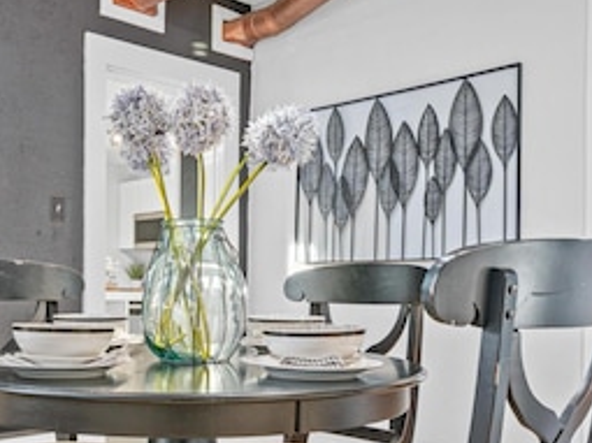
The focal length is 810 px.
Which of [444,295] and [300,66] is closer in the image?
[444,295]

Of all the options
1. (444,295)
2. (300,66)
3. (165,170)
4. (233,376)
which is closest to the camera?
(444,295)

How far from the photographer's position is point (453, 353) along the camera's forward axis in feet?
12.5

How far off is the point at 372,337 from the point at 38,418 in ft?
10.3

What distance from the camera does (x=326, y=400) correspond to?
51.0 inches

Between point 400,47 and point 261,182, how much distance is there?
109 centimetres

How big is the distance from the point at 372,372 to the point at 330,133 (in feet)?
9.47

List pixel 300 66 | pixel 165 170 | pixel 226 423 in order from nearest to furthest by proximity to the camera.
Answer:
1. pixel 226 423
2. pixel 165 170
3. pixel 300 66

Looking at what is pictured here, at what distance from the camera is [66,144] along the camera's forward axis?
3803mm

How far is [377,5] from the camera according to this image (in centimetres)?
426

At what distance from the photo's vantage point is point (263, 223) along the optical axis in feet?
15.3

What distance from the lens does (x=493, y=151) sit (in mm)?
3738

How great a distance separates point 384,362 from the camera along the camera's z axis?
67.5 inches

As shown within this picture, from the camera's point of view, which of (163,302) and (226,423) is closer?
(226,423)

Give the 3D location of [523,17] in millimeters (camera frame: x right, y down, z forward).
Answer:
(938, -846, 3720)

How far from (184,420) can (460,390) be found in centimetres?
279

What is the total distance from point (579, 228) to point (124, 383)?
8.33 feet

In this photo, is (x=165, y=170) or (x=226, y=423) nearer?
(x=226, y=423)

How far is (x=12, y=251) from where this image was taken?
11.7 ft

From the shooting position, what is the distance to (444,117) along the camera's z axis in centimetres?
392

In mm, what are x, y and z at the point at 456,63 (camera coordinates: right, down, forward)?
(704, -699, 3917)

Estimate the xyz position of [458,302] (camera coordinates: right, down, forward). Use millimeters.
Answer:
(199, 105, 1046)

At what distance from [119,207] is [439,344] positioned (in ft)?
15.5
